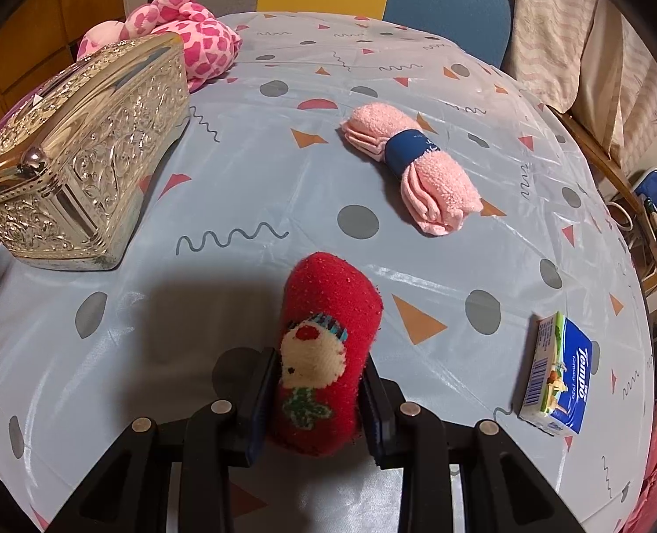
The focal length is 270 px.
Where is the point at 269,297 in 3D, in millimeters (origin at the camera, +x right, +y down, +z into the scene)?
(-31, 16, 138)

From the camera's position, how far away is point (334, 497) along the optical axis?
9.0 cm

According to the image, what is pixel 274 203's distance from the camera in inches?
6.67

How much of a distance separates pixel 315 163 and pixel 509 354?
191 mm

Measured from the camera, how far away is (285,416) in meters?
0.083

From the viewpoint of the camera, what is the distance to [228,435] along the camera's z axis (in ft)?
0.206

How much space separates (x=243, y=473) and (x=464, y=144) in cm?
32.9

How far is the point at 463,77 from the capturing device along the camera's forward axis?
29.5cm

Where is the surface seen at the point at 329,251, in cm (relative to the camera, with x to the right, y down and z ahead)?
(0.1, -0.9, 15.7)

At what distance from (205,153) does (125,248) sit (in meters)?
0.097

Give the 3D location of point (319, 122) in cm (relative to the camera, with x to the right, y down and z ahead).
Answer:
(-0.7, -13.2, 22.1)

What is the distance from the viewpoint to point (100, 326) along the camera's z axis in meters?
0.110

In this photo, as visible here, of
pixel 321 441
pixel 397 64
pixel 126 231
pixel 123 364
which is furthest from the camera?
pixel 397 64

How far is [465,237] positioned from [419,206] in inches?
1.95

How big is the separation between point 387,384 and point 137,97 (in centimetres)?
19.8

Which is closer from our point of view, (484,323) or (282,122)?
(484,323)

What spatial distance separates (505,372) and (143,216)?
10.20 inches

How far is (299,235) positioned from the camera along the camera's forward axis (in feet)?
0.525

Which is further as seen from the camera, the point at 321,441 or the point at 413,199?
the point at 413,199

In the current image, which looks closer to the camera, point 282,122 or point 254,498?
point 254,498

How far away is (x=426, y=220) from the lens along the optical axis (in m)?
0.171

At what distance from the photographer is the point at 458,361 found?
134 millimetres

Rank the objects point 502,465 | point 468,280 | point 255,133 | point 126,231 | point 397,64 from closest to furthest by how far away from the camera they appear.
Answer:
point 502,465 → point 126,231 → point 468,280 → point 255,133 → point 397,64
